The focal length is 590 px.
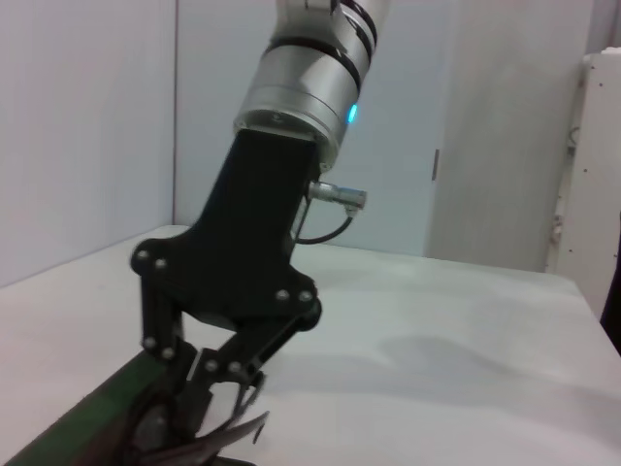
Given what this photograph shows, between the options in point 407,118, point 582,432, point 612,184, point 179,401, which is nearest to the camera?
point 179,401

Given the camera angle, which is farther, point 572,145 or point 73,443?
point 572,145

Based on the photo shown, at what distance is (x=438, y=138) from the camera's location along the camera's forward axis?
2.600 feet

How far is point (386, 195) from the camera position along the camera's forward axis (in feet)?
2.71

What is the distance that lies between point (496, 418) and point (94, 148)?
0.53 metres

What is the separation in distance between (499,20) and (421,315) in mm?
1279

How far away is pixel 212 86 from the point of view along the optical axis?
851 mm

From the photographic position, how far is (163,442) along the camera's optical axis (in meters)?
0.26

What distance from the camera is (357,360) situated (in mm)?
493

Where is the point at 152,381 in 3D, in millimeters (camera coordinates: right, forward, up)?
(-69, 272, -66)

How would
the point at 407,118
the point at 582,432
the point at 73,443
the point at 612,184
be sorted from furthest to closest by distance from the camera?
the point at 612,184
the point at 407,118
the point at 582,432
the point at 73,443

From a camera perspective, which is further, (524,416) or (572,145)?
(572,145)

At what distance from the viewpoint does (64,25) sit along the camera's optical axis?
0.61 metres

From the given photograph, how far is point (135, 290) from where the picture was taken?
24.40 inches

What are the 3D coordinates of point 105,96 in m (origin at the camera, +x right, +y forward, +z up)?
(-0.234, 0.703, 0.165)

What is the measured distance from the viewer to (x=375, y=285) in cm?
69.2

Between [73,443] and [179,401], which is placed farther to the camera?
[179,401]

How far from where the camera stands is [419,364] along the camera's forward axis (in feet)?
1.62

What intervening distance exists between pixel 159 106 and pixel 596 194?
1272 millimetres

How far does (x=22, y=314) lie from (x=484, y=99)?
4.677 feet

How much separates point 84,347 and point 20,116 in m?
0.24

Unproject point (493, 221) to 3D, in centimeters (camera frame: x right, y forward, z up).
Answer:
(55.8, 174.9, 4.2)

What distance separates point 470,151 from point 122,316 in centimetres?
135.4
